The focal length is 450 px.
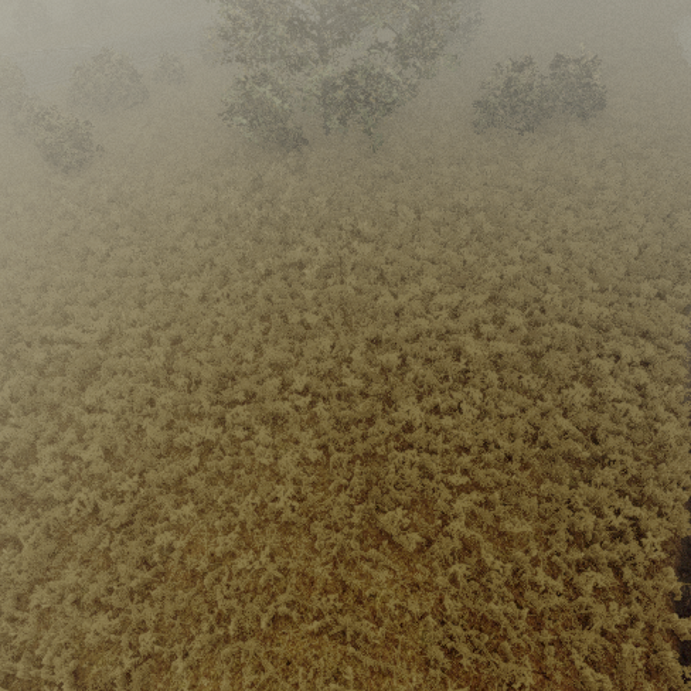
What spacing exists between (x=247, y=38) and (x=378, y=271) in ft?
39.9

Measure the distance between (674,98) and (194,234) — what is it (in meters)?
29.5

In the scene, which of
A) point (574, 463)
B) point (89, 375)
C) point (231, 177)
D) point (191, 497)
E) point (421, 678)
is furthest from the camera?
point (231, 177)

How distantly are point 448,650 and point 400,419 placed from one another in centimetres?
494

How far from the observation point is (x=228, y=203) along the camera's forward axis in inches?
733

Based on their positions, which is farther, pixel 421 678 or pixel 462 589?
pixel 462 589

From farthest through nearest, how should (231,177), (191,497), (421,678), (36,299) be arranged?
(231,177)
(36,299)
(191,497)
(421,678)

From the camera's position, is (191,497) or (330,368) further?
(330,368)

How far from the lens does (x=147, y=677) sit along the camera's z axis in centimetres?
891

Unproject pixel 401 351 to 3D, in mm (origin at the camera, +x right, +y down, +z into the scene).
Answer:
(1651, 134, 13894)

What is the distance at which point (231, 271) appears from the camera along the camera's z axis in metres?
16.2

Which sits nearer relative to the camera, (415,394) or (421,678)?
(421,678)

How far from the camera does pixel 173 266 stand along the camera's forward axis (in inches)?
661

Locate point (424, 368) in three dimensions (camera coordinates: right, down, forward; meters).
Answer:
(2.25, 0.62, 13.49)

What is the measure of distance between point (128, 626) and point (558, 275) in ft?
50.4

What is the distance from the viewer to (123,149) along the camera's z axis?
74.0 ft

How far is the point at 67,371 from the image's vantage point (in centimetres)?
1282

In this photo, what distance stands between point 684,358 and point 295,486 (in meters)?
12.0

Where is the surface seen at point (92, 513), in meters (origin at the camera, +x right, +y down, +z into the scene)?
(-6.02, 3.93, 10.82)

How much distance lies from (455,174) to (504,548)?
1612 cm

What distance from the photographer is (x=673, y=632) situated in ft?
31.7

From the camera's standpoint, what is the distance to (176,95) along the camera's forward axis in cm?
2788
